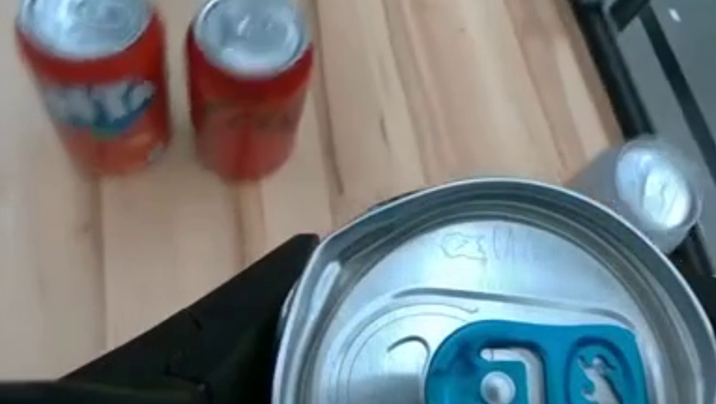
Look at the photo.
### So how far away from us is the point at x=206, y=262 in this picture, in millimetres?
373 mm.

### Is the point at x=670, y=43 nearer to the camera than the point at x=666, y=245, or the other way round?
The point at x=666, y=245.

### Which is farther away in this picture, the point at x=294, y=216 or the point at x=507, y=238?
The point at x=294, y=216.

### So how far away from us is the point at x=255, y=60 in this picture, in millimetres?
292 mm.

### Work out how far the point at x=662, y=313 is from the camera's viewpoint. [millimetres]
72 mm.

